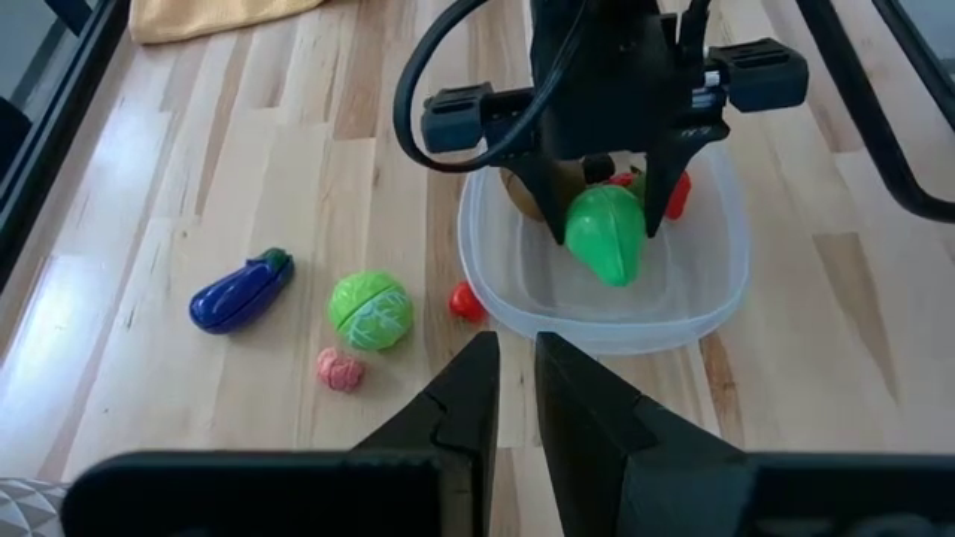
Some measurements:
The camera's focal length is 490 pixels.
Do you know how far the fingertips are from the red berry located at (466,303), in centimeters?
Approximately 20.6 cm.
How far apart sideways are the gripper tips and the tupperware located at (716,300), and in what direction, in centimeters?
Best guess: 14.2 cm to the right.
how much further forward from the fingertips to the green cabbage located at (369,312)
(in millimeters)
Close to 169 mm.
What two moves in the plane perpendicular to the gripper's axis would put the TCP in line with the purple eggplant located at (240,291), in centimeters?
It's 16.8 cm to the left and 6.4 cm down.
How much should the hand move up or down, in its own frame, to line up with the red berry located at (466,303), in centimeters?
The up/down offset of the red berry located at (466,303) from the tool axis, in gripper coordinates, is 7.1 cm down.
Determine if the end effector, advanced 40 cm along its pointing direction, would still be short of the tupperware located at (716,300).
No.
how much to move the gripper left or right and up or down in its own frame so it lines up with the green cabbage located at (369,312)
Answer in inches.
To center the green cabbage located at (369,312) on the tool axis, the gripper moves 3.1 in to the left and 2.6 in down.
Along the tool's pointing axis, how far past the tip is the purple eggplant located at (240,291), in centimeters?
19.4 cm forward.
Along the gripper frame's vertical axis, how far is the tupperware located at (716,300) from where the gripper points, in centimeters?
In the tool frame, the vertical correction needed to align with the tupperware located at (716,300) is 6.9 cm down.
